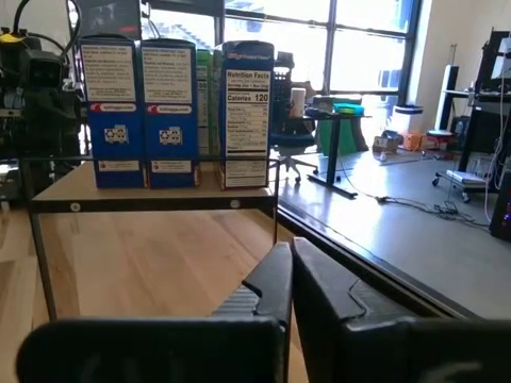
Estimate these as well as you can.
> Give me the width of the blue box at (169,54), please. (Unit: centimeters)
Approximately 4.1 cm
